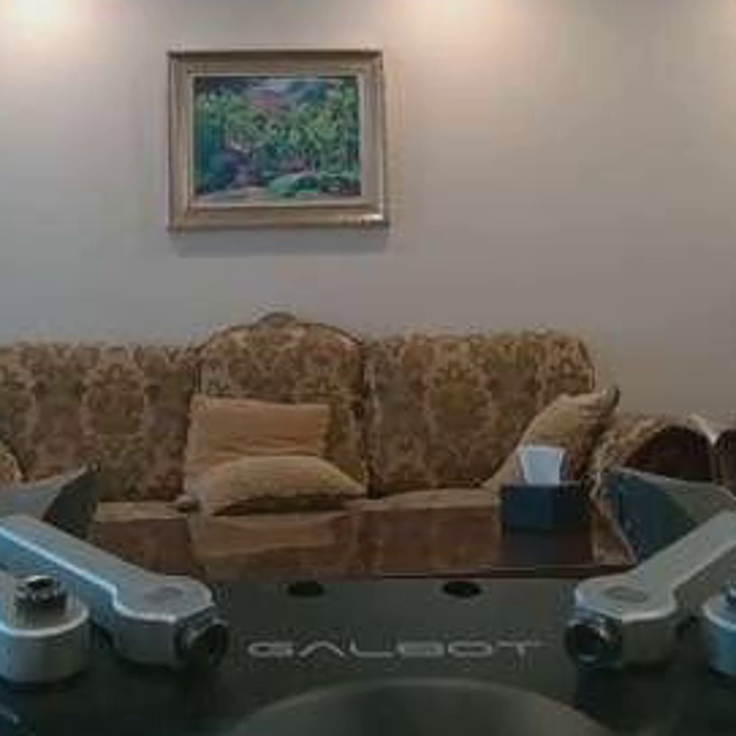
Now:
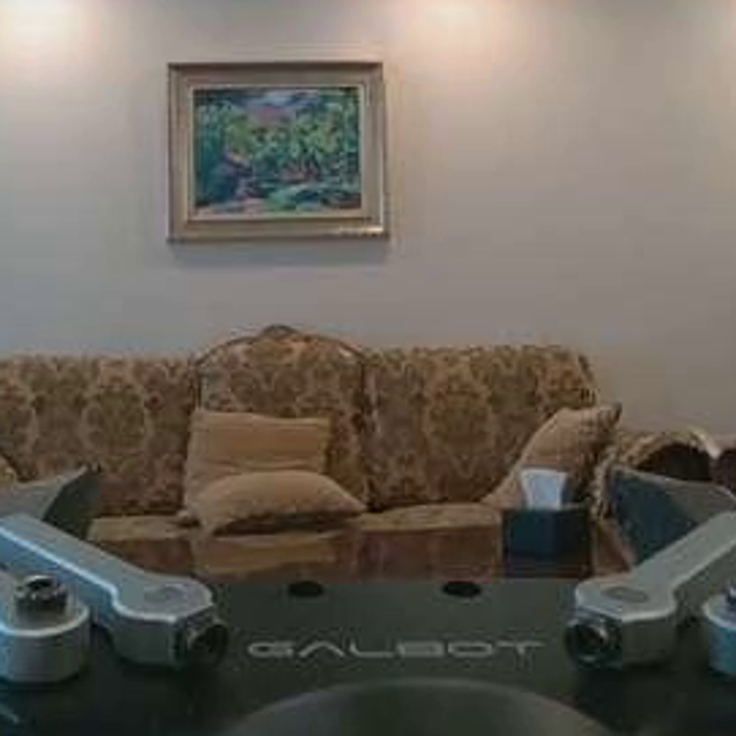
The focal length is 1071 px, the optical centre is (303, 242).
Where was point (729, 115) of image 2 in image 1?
[728, 103]
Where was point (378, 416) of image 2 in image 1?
[378, 402]
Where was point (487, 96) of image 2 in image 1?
[486, 84]
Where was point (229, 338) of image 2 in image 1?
[228, 325]
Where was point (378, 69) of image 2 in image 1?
[378, 57]
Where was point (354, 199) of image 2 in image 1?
[353, 187]
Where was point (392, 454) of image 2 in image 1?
[391, 440]
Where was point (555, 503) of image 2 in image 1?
[553, 480]
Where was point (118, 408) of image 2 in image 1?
[117, 394]
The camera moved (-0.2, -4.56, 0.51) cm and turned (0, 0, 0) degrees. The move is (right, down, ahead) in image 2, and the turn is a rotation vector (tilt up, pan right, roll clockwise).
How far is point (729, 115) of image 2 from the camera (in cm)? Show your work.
In image 1: (728, 103)
Lens distortion: small
Corrected for the turn = (728, 103) rotated by (0, 0, 0) degrees = (728, 103)
Shift in y = 103 - 115 = -12 px
Pixels from centre = 103 - 242 = -139 px
Depth = (focal length * move down - pixels from centre * move ahead) / shift = (1071 * (-4.56) - (-139) * 0.51) / (-12) = (-4883.76 - (-70.89)) / (-12) = -4812.87 / (-12) = 401.1 cm
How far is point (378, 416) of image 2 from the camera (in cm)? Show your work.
In image 1: (378, 402)
Lens distortion: small
Corrected for the turn = (378, 402) rotated by (0, 0, 0) degrees = (378, 402)
Shift in y = 402 - 416 = -14 px
Pixels from centre = 402 - 242 = 160 px
Depth = (focal length * move down - pixels from centre * move ahead) / shift = (1071 * (-4.56) - 160 * 0.51) / (-14) = (-4883.76 - 81.6) / (-14) = -4965.36 / (-14) = 354.7 cm
